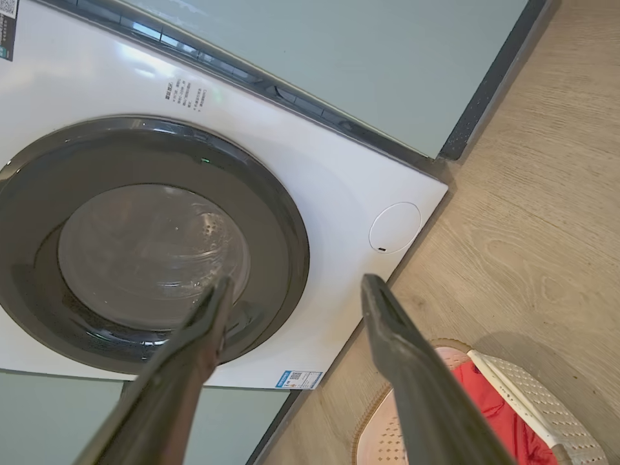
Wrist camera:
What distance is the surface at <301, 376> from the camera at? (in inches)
Roughly 30.8 in.
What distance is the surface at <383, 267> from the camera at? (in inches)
Roughly 26.4 in.
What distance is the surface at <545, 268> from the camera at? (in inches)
Roughly 18.4 in.
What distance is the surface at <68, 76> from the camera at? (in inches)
Roughly 14.5 in.
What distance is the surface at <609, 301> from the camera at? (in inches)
Roughly 15.5 in.
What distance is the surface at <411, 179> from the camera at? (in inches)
Roughly 23.1 in.
